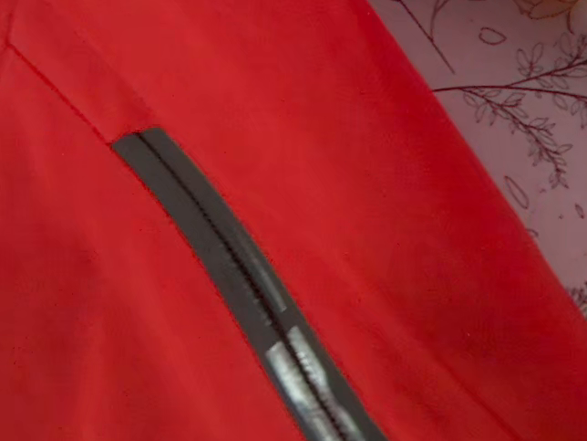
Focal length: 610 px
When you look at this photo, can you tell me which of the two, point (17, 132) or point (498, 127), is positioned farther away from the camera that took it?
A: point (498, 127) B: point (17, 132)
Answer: B
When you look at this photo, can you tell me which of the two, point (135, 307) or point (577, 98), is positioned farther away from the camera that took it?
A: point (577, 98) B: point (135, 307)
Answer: B
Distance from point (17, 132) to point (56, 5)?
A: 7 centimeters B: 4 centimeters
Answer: B
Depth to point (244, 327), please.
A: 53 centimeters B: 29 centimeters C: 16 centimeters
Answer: C
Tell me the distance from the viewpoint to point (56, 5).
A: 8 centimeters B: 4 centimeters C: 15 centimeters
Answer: C
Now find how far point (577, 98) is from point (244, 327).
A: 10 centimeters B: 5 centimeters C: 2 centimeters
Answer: A
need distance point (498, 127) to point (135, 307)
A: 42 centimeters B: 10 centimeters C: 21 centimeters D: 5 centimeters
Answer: B
